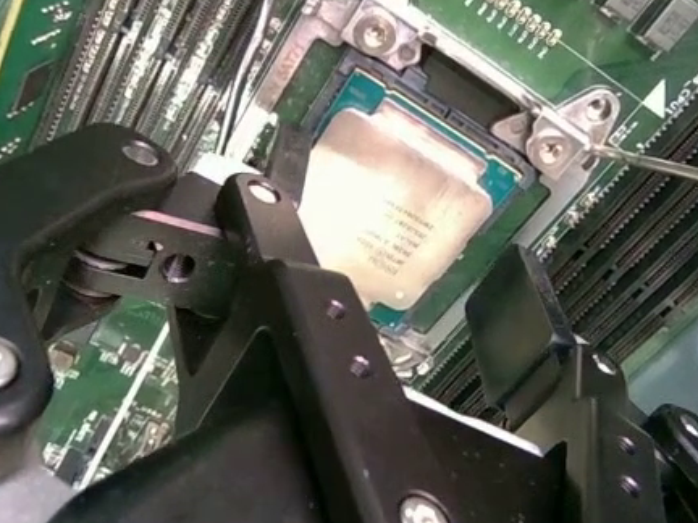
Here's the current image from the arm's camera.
### Depth order question: does the spot at (377, 160) come after the spot at (91, 233) going away from the camera?
[A] Yes
[B] No
A

### How much distance separates the camera from the socket at (383, 28)?
[A] 0.432 m
[B] 0.130 m
[C] 0.237 m
[D] 0.071 m
B

### Estimate depth: the spot at (456, 46).
[A] 0.031 m
[B] 0.064 m
[C] 0.133 m
[D] 0.015 m
C

### Need depth of the spot at (269, 493) from the camera.
[A] 0.065 m
[B] 0.110 m
[C] 0.187 m
A

### How far away from the viewer does the cpu at (396, 207) sit?
[A] 0.046 m
[B] 0.148 m
[C] 0.083 m
B

### distance from camera to the spot at (674, 438)?
[A] 0.241 m
[B] 0.051 m
[C] 0.525 m
[D] 0.110 m
D

